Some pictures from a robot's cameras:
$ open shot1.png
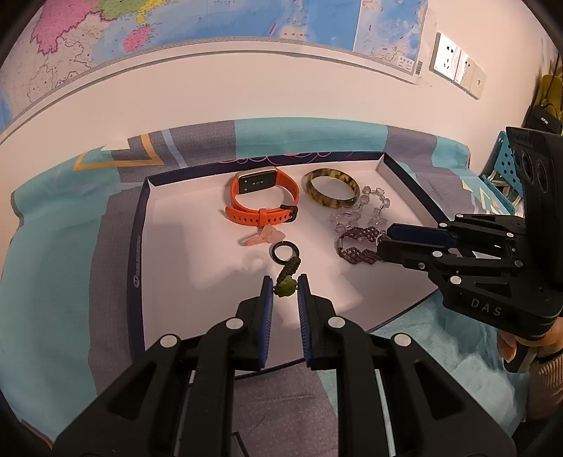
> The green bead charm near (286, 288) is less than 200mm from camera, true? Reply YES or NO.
YES
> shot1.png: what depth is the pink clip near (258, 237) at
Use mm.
Approx. 181mm
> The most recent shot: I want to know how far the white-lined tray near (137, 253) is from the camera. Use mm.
Approx. 134mm
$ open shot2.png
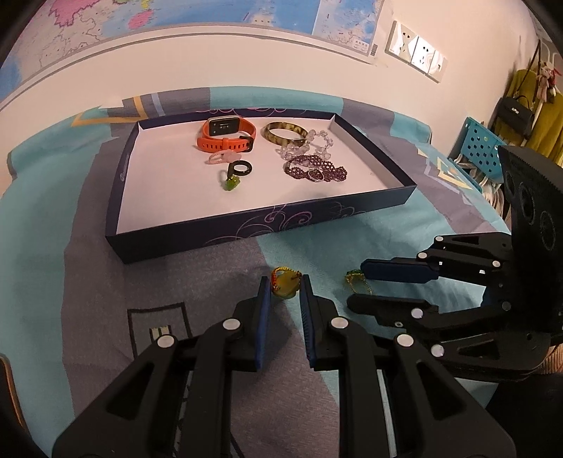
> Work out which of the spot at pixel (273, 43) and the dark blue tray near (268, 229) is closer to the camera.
The dark blue tray near (268, 229)
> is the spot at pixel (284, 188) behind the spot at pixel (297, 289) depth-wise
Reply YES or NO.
YES
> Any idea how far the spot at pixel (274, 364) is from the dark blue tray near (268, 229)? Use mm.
Approx. 95mm
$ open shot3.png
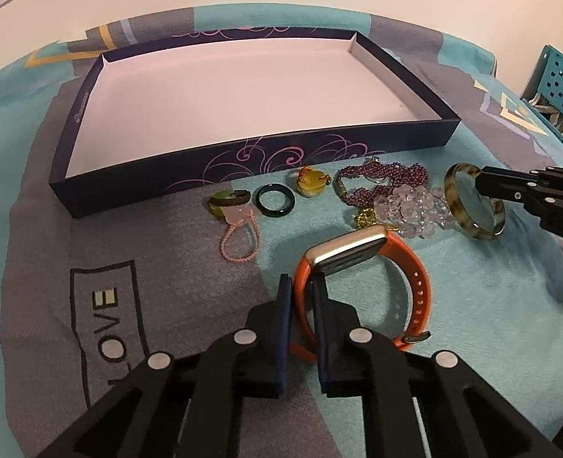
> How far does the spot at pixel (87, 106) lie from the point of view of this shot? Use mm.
Approx. 168mm
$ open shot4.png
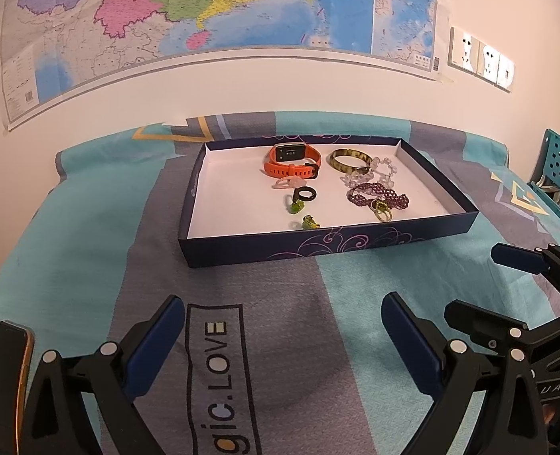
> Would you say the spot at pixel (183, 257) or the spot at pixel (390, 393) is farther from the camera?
The spot at pixel (183, 257)
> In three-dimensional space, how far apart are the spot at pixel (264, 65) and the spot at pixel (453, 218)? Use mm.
Approx. 333mm
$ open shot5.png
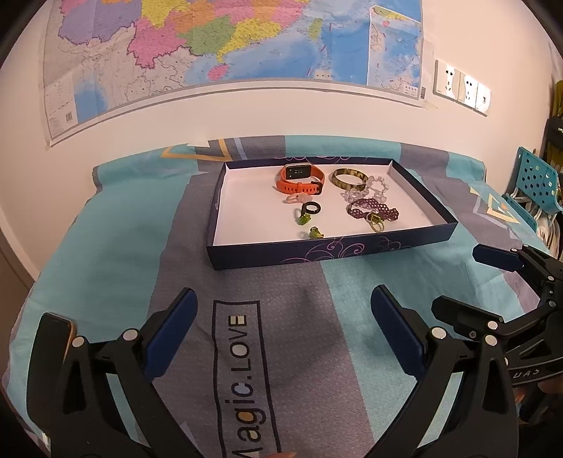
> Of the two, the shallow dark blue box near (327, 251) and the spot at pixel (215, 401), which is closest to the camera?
The spot at pixel (215, 401)
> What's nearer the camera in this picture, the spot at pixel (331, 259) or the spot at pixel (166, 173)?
The spot at pixel (331, 259)
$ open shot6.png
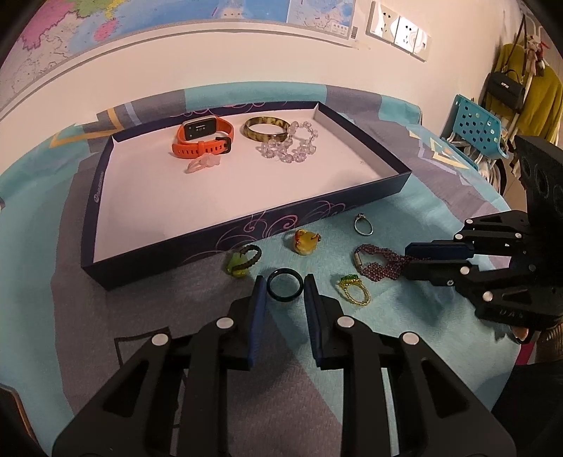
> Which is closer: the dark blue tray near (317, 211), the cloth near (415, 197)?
The dark blue tray
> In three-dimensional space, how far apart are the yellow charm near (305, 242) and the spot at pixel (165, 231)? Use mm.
Approx. 104mm
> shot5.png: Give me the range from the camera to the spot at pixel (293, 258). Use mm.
Approx. 202mm
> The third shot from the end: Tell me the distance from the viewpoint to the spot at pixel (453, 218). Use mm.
Approx. 200mm
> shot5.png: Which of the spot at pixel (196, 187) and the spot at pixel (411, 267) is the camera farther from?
The spot at pixel (196, 187)
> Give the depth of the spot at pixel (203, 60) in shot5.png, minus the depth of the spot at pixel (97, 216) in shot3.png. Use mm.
136mm
